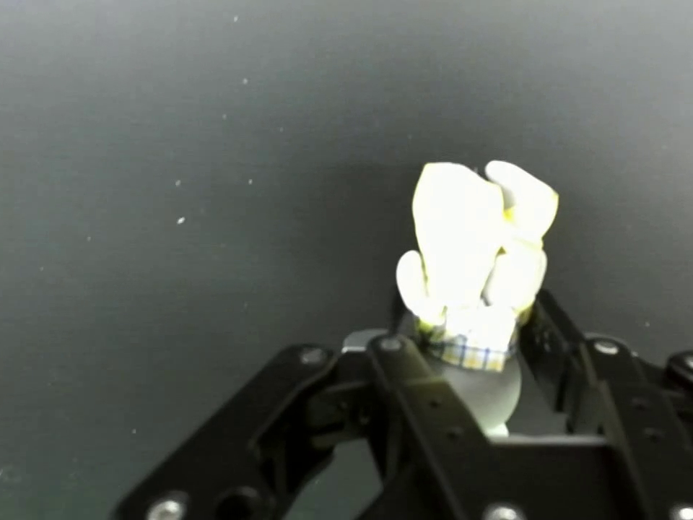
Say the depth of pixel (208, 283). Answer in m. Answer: It's roughly 0.195 metres from the lens.
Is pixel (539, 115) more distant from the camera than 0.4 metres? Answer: No.
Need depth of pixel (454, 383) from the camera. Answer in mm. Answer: Its depth is about 144 millimetres.
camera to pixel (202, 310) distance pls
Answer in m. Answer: About 0.199 metres from the camera.
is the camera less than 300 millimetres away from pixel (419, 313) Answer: Yes.
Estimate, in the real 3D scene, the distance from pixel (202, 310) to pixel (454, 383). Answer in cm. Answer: ~10.1 centimetres
